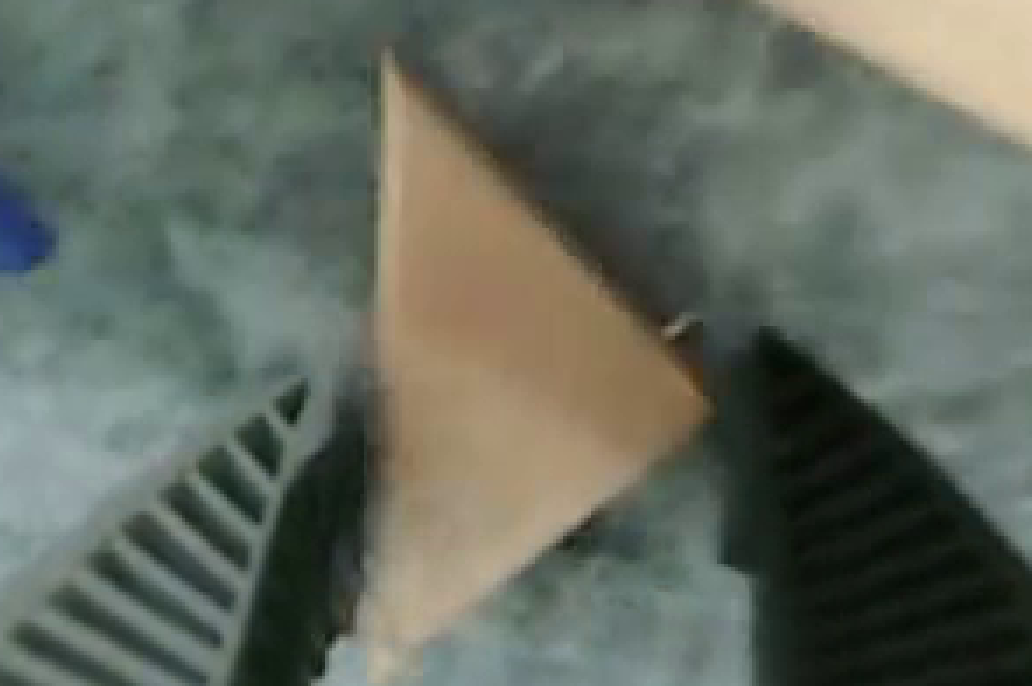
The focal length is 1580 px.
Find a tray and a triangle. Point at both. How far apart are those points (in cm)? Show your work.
Tray: at (914, 5), depth ≈ 10.2 cm
Triangle: at (495, 383), depth ≈ 11.4 cm
Gap in the image plane ≈ 3.8 cm
Depth gap = 11.4 − 10.2 = 1.2 cm
Distance = √(gap in the image plane² + depth gap²) = √(3.8² + 1.2²) = 4.0 cm
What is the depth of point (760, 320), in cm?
12.0
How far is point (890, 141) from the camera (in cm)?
11.5
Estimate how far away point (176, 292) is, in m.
0.120
